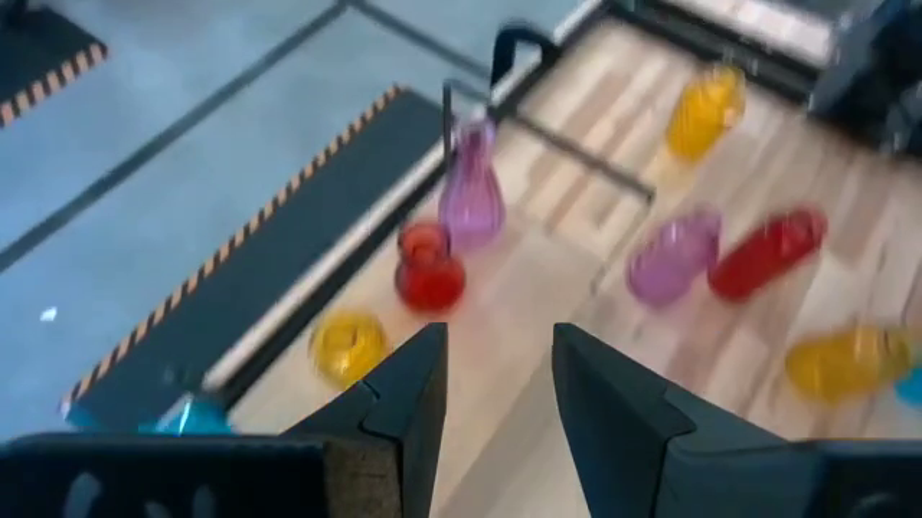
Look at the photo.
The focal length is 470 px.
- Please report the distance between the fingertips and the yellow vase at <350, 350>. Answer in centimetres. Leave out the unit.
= 27.3
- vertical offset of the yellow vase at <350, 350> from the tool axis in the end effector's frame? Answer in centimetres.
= down 13.1
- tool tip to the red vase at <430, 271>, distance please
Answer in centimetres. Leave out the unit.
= 29.5
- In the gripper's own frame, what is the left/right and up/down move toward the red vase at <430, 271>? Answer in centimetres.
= left 4.0 / down 8.9
